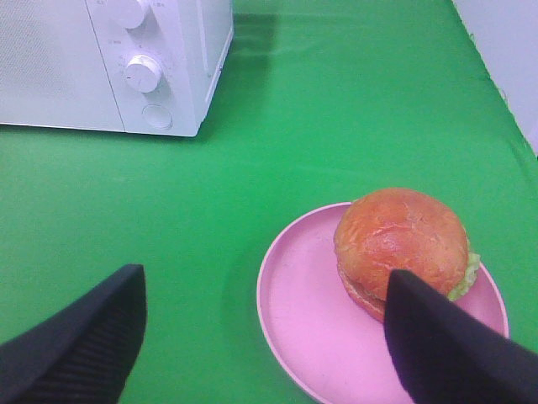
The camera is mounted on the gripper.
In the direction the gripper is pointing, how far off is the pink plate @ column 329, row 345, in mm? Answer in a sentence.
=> In the pointing direction, the distance still to close between the jaws and the pink plate @ column 329, row 345 is 188mm.
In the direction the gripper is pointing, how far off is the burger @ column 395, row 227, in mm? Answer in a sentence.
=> In the pointing direction, the distance still to close between the jaws and the burger @ column 395, row 227 is 189mm.
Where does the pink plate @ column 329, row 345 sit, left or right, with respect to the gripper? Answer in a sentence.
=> From the hand's current position, the pink plate @ column 329, row 345 is to the right.
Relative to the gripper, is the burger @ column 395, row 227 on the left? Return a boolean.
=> false
